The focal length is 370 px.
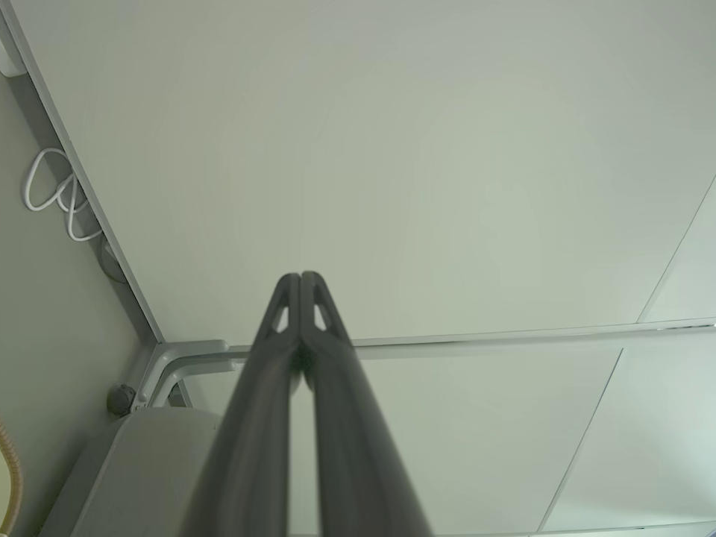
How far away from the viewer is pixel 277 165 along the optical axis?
640 millimetres

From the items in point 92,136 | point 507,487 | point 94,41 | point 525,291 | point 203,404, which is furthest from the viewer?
point 507,487

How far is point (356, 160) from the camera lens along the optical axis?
0.65 meters

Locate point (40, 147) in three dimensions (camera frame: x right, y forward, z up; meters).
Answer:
(-0.594, 0.594, 0.228)

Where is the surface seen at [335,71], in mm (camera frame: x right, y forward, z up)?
(-35, 560, 310)

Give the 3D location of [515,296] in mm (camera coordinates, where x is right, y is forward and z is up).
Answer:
(349, 862, -62)

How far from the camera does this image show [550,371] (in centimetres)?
100.0

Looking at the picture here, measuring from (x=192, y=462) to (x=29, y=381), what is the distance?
313 millimetres

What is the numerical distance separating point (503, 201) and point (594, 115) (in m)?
0.19

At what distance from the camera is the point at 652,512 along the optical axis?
1.48 metres

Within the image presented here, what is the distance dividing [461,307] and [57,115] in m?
0.89

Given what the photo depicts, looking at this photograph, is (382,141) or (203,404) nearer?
(382,141)

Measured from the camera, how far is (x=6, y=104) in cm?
52.0

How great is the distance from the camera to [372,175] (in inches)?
26.33

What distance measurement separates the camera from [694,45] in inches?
22.64

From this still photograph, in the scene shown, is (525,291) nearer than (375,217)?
No

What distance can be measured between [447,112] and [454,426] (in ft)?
2.94

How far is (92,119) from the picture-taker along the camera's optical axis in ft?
1.83

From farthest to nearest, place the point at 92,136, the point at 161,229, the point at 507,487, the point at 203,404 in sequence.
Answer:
the point at 507,487, the point at 203,404, the point at 161,229, the point at 92,136

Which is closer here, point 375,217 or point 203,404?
point 375,217

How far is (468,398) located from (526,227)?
0.54 metres

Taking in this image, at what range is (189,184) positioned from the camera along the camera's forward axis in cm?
64.5

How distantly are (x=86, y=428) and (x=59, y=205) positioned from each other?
459mm
